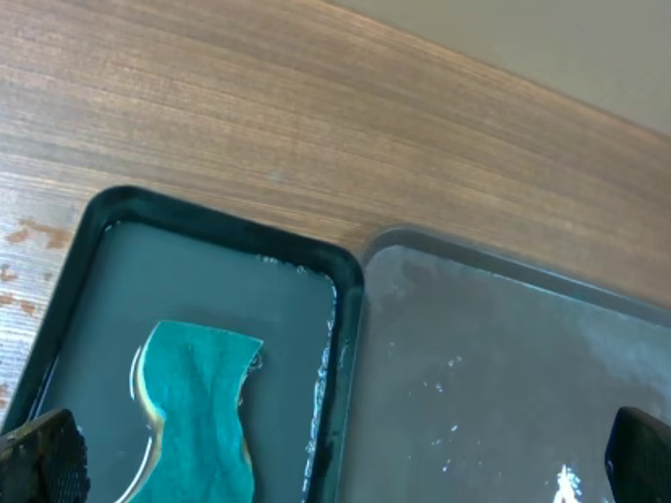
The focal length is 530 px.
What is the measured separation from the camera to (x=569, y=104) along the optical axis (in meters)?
0.588

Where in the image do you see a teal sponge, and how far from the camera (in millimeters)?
(198, 429), 305 millimeters

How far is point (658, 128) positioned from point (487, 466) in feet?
1.562

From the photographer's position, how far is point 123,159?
0.388m

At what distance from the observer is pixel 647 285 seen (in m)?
0.523

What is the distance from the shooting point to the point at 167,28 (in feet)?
1.460

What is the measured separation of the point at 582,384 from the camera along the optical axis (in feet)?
1.472

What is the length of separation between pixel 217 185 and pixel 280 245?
75 millimetres

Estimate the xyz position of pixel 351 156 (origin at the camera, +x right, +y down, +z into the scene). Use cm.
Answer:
(1.4, -8.3, 45.9)

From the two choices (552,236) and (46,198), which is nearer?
(46,198)

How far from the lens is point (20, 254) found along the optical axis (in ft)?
1.115

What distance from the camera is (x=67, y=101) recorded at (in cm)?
39.1

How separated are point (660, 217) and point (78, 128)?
1.901 ft

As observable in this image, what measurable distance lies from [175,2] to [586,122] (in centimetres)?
44.8

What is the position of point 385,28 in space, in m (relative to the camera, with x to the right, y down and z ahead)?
(0.051, -0.227, 0.532)

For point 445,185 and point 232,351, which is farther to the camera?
point 445,185

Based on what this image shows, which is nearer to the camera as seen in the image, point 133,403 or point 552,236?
point 133,403

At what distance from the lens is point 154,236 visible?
1.214 feet
